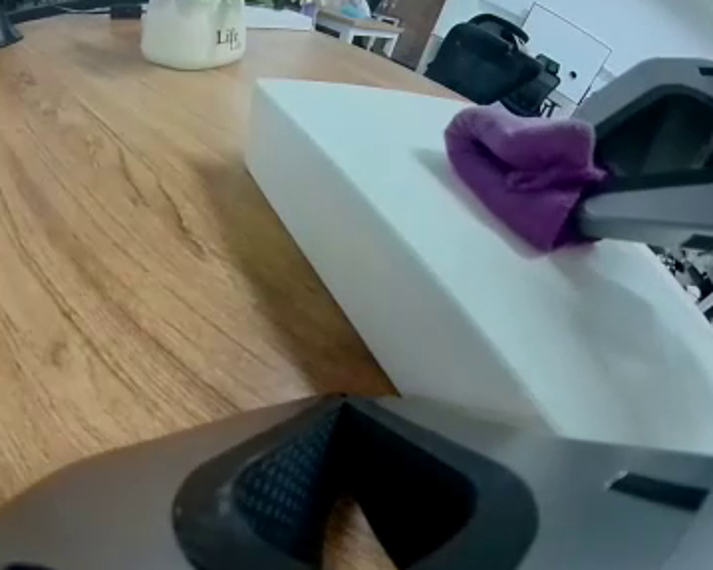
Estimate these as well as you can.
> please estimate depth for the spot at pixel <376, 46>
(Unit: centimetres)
About 161.5 cm.
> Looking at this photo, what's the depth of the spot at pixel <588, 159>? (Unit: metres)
Roughly 0.099 m.
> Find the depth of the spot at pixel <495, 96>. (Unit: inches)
Maybe 42.0 in.
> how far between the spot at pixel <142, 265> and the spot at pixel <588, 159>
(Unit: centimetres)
approx 19.8 cm
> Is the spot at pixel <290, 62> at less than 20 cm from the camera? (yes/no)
no
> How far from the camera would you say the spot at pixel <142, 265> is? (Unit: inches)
I'd estimate 4.6 in.
